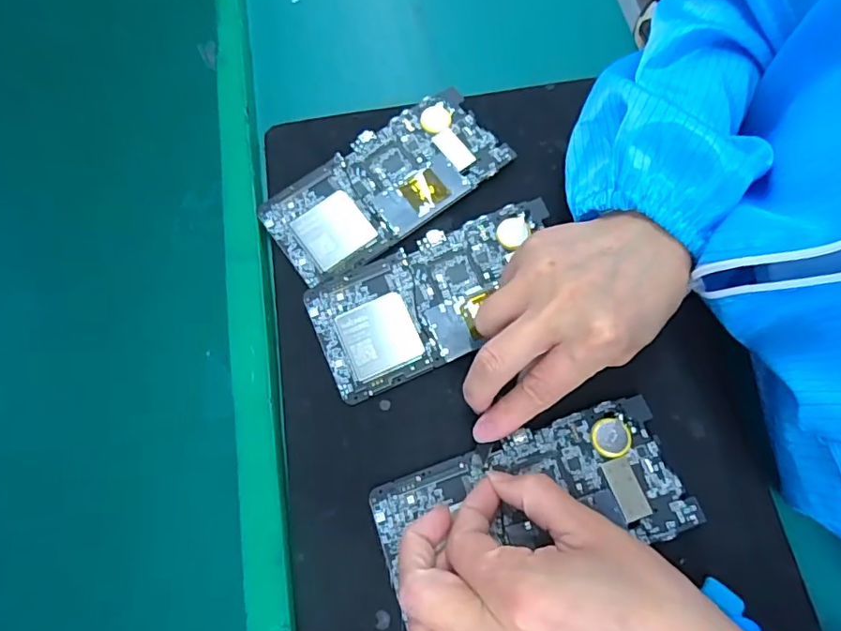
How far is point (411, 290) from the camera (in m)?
0.311
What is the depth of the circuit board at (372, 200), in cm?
34.1
